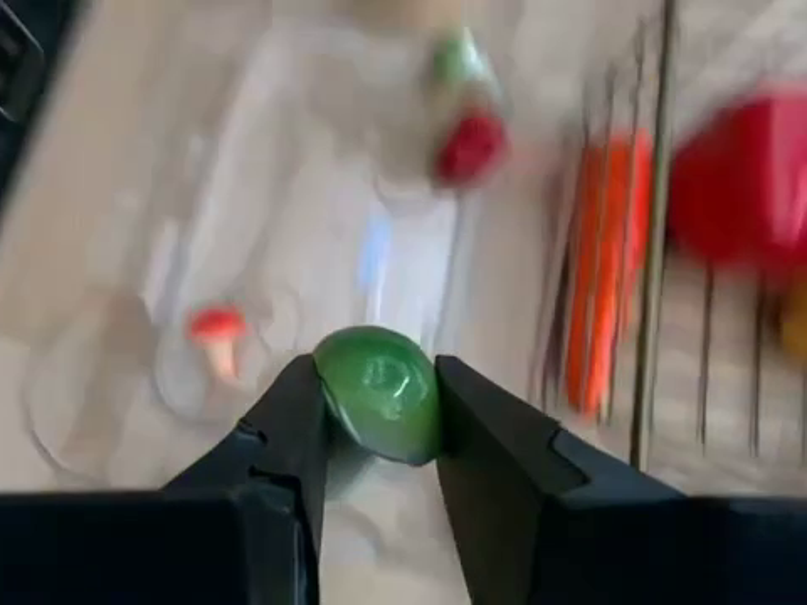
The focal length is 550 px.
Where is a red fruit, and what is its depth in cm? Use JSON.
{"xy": [478, 143], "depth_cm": 26.7}
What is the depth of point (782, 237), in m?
0.250
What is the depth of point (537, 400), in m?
0.280
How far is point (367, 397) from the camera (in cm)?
8.7
